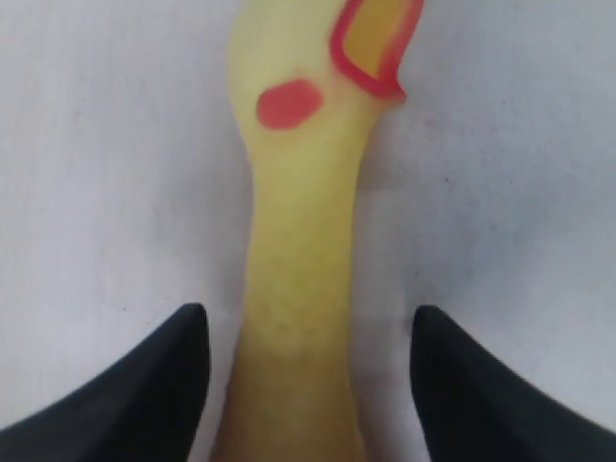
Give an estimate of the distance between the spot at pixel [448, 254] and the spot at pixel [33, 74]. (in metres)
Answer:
0.148 m
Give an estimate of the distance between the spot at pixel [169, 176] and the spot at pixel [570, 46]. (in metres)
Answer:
0.125 m
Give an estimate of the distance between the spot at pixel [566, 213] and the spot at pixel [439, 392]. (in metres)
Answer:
0.066 m
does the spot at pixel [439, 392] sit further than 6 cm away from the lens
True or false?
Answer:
true
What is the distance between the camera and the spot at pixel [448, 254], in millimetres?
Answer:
137 mm
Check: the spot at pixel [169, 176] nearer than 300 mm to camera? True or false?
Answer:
true
